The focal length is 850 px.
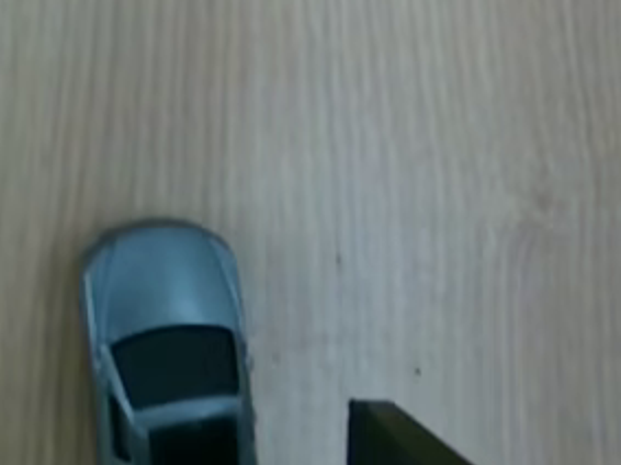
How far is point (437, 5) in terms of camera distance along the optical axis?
17.3 centimetres

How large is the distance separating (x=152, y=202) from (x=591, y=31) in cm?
10.1

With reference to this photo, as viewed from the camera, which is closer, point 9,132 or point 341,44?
point 9,132

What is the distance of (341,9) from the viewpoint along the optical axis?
0.545 ft

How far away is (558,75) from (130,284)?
10.2 centimetres

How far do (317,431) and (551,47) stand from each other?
9.2cm

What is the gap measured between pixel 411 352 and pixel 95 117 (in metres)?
0.075

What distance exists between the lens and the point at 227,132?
0.157 meters

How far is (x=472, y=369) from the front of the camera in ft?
0.567

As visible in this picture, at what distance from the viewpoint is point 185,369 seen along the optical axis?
133 mm

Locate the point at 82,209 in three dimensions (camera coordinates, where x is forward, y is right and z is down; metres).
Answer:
(0.147, -0.041, -0.004)

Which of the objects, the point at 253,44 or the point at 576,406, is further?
the point at 576,406

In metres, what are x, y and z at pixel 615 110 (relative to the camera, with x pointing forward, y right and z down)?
(0.187, 0.064, -0.026)

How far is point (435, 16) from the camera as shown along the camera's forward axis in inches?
6.81

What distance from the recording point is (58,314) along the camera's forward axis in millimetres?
145

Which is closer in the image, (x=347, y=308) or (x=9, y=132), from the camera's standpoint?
(x=9, y=132)

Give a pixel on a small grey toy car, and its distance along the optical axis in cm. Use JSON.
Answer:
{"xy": [170, 424], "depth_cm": 13.0}

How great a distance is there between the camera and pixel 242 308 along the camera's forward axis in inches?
5.62
